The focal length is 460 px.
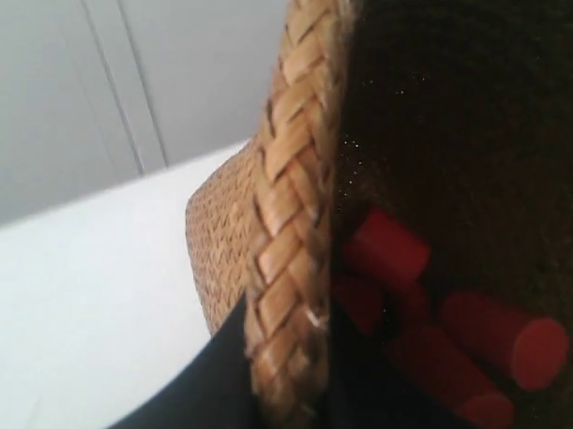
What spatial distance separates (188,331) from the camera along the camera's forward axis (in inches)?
18.73

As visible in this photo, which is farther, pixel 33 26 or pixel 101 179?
pixel 101 179

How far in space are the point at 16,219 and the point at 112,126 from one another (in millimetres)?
179

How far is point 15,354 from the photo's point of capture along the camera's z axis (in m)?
0.465

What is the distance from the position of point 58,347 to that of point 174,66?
1.237 ft

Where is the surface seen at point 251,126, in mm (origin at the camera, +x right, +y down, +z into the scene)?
(-57, -144, 750)

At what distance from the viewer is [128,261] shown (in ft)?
1.828

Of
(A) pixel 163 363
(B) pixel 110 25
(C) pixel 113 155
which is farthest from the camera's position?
(C) pixel 113 155

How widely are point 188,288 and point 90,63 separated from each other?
0.306m

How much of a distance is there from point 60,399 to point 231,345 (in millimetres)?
427

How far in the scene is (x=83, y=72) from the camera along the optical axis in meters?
0.569

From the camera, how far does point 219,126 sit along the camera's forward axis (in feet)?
2.357

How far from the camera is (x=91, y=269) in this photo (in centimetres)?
55.1

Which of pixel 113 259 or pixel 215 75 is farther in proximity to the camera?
pixel 215 75

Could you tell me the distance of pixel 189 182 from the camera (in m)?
0.678

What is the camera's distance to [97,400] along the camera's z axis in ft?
1.392

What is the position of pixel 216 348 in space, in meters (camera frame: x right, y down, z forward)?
(-0.011, 0.021, 0.075)

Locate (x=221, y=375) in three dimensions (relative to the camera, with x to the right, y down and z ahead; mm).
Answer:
(-9, 23, 68)

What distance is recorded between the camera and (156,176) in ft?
2.283

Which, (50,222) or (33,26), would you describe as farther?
(50,222)

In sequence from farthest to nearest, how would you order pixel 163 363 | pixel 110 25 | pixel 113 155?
pixel 113 155 > pixel 110 25 > pixel 163 363

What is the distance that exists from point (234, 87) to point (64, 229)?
312 mm

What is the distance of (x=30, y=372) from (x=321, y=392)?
1.543 ft
